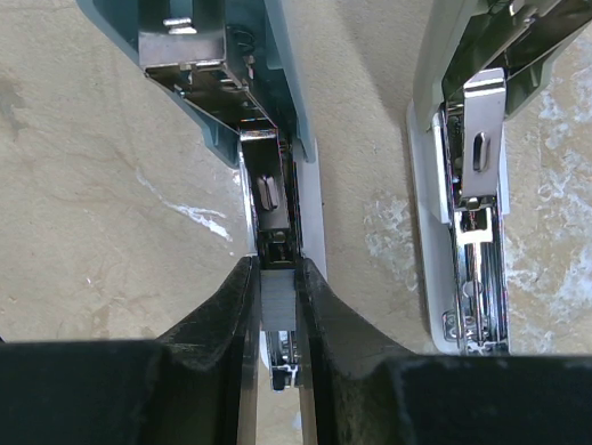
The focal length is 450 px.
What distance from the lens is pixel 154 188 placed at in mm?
179

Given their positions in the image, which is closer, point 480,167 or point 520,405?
point 520,405

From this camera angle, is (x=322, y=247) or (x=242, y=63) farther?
(x=322, y=247)

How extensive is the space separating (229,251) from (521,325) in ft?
0.40

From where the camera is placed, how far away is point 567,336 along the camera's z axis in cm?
18.3

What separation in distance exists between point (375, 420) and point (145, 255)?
6.39 inches

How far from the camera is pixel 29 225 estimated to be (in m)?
0.19

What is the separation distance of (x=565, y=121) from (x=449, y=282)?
0.07 metres

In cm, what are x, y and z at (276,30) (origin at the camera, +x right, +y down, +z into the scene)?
(-0.3, -3.1, 7.3)

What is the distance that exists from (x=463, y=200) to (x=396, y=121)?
4.1cm

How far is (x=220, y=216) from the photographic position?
0.18m

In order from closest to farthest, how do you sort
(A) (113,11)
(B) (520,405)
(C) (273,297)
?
(B) (520,405) → (A) (113,11) → (C) (273,297)

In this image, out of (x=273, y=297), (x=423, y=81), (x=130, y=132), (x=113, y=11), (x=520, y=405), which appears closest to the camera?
(x=520, y=405)

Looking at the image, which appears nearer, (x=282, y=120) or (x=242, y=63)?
(x=242, y=63)

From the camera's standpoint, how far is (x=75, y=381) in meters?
0.03

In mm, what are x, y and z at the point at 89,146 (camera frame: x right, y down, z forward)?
(-83, -30, 177)

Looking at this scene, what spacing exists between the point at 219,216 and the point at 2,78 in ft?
0.33

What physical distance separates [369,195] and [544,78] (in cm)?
7.5

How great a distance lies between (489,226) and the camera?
14.7 cm

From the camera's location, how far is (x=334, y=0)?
155 millimetres

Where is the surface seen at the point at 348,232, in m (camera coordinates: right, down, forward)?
(0.021, 0.004, 0.178)

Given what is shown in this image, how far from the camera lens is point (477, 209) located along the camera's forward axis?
144 millimetres

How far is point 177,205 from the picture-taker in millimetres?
181
